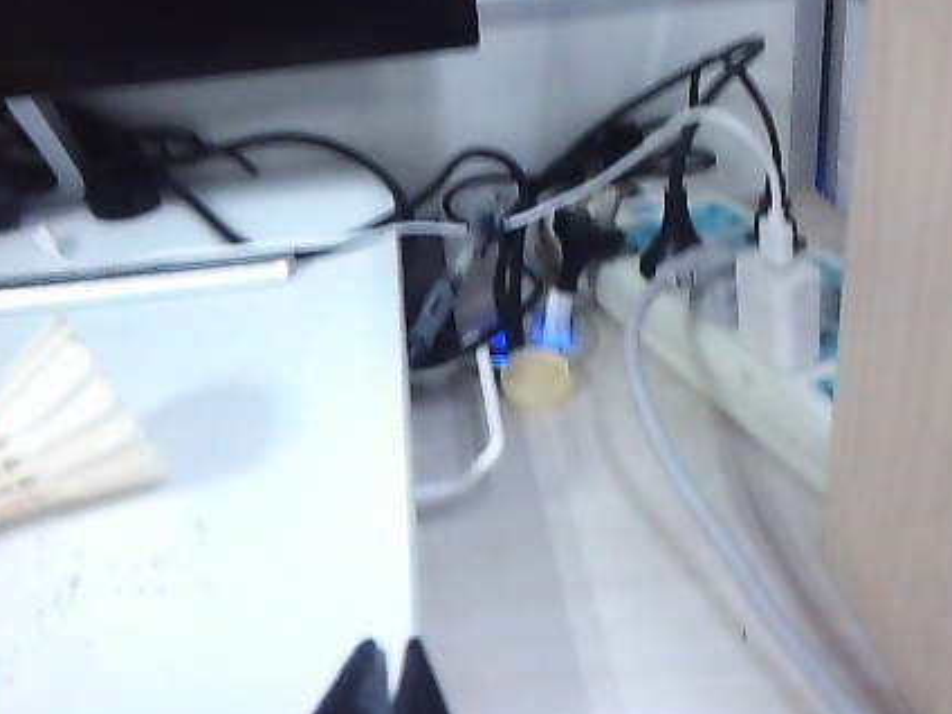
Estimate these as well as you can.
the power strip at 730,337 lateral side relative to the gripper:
right
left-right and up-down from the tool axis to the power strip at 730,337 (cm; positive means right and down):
(10.5, 17.8)
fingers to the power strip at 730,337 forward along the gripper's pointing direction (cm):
29.5
